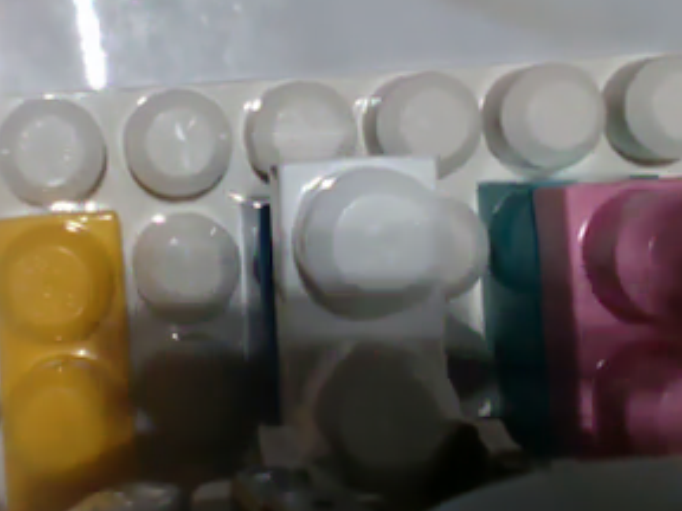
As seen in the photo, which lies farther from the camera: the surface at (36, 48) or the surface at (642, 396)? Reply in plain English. Depth comparison of the surface at (36, 48) and the surface at (642, 396): the farther is the surface at (36, 48).
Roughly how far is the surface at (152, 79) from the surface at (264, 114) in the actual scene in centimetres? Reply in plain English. The direct distance between the surface at (152, 79) and the surface at (264, 114) works out to 4.4 centimeters.
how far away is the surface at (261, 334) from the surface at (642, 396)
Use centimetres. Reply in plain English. In the real scene, the surface at (642, 396) and the surface at (261, 334) are separated by 8.9 centimeters, point to point.
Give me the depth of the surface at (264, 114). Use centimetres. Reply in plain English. The scene depth at the surface at (264, 114) is 26.5 centimeters.
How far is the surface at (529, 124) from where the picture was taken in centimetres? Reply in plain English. Looking through the camera, the surface at (529, 124) is about 27.7 centimeters away.
